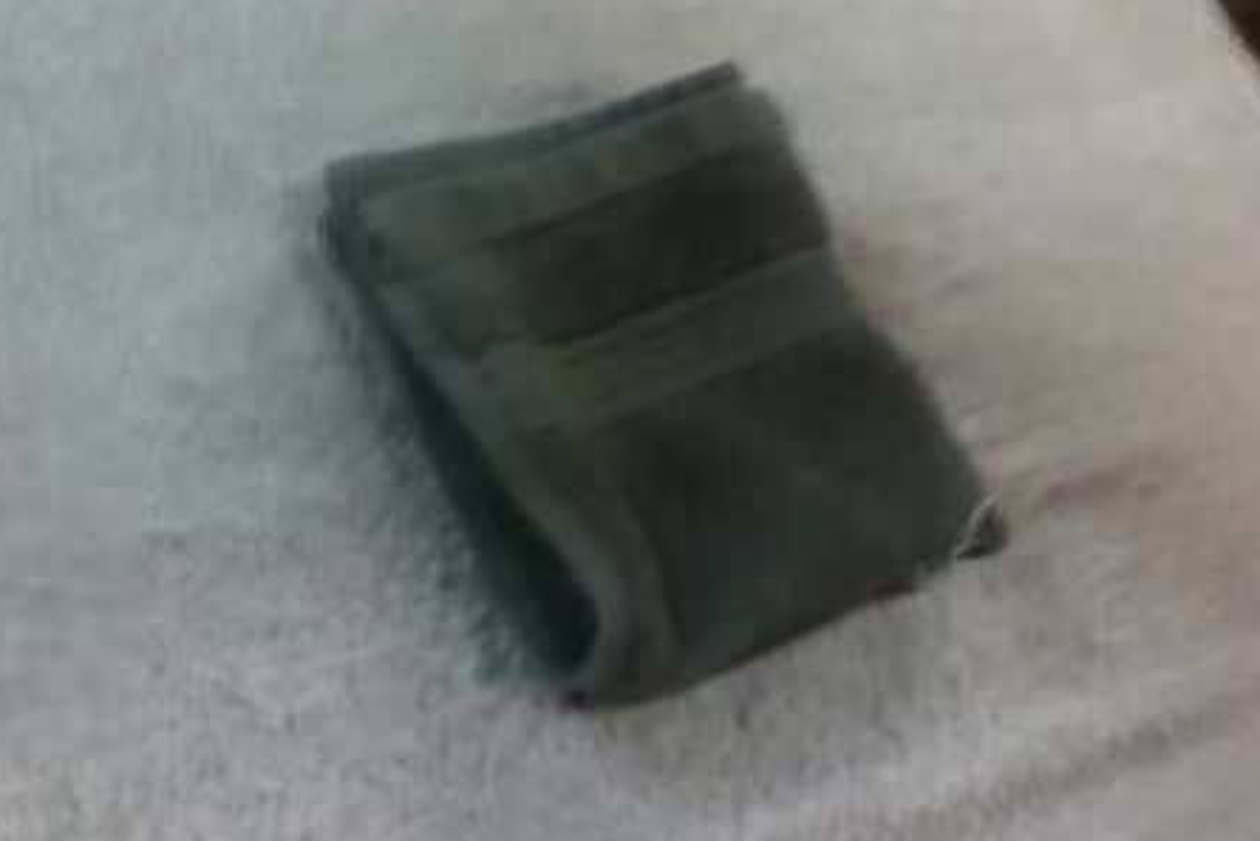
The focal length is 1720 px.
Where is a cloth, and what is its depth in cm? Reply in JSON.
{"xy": [695, 462], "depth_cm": 36.1}
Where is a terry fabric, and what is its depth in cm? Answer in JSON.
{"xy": [35, 556], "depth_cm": 29.5}
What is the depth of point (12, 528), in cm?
29.6
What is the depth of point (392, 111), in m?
0.375
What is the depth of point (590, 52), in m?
0.411
